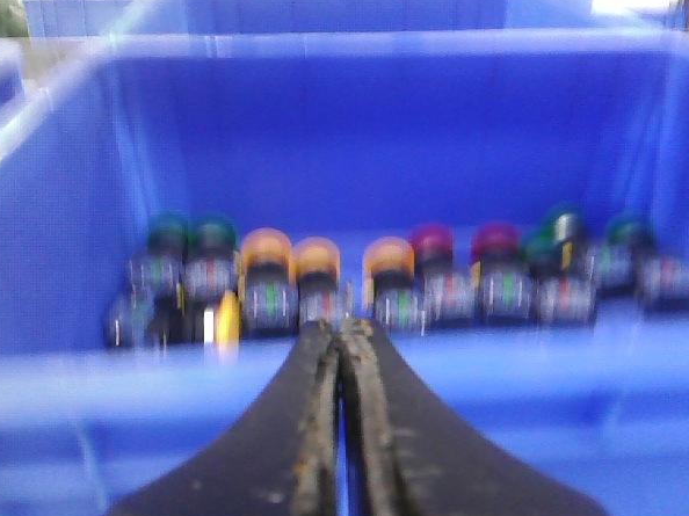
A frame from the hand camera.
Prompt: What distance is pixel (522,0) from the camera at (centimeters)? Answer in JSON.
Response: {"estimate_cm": 65.0}

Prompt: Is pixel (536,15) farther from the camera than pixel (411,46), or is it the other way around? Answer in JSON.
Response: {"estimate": "pixel (536,15)"}

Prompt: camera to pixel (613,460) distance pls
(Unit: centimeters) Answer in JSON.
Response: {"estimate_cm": 18.6}

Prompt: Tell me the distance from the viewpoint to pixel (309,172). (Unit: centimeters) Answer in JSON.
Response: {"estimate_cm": 44.0}

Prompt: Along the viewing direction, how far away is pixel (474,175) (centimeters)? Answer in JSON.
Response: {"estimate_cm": 45.6}

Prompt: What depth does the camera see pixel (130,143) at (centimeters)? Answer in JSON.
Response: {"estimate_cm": 40.3}

